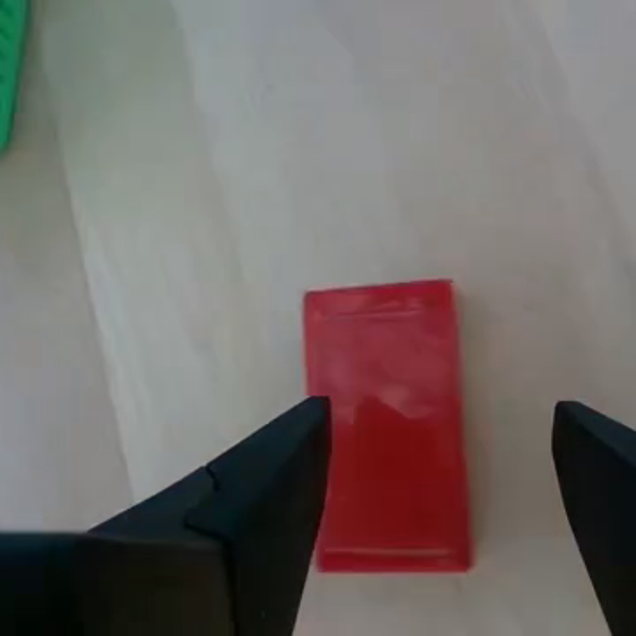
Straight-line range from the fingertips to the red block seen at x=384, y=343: 1 inch.
